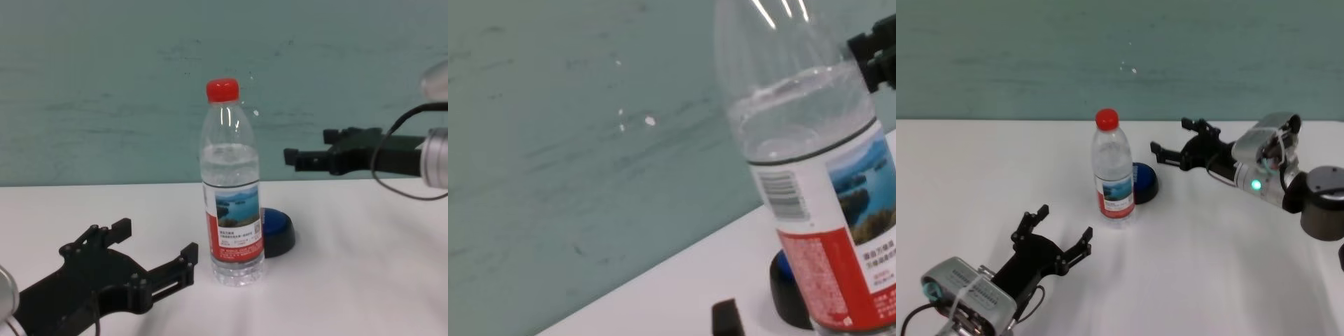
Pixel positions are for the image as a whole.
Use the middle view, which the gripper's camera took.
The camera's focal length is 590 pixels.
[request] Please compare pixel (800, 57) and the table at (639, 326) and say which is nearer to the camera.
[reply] It looks like pixel (800, 57) is nearer.
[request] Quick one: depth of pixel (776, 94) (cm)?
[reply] Looks like 25.1 centimeters.
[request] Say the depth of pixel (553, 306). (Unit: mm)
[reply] I'd say 527 millimeters.
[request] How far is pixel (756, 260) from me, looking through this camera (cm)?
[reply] Approximately 48.4 centimeters.
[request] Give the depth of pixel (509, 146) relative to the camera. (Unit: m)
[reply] 0.502 meters or so.
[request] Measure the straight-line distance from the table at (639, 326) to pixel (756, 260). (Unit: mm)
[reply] Roughly 108 millimeters in a straight line.
